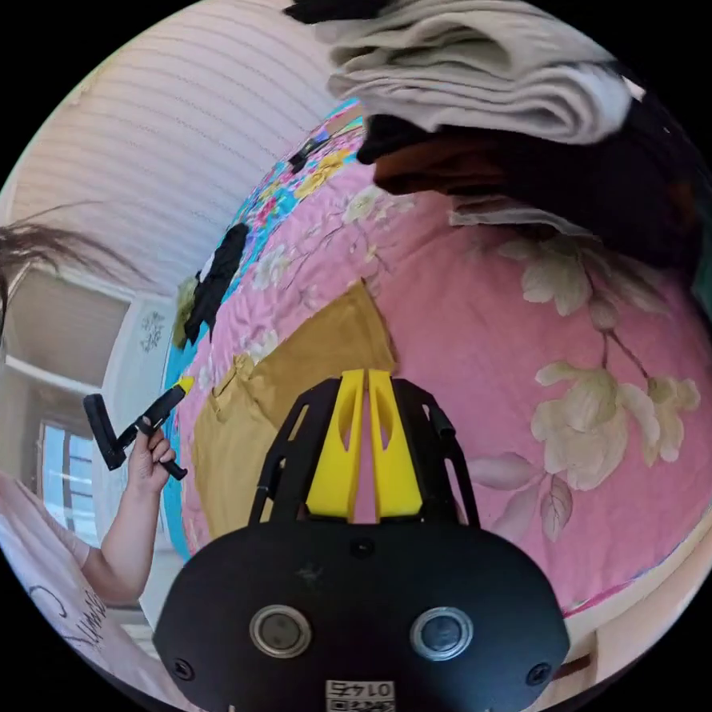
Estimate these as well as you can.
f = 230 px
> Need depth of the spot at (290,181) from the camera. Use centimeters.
~64.8 centimeters
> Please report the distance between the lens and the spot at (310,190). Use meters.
~0.491 meters
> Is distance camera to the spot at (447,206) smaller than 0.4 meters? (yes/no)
yes
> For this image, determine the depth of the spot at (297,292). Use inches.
~13.6 inches
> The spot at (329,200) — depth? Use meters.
~0.392 meters
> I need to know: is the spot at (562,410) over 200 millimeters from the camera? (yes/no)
no
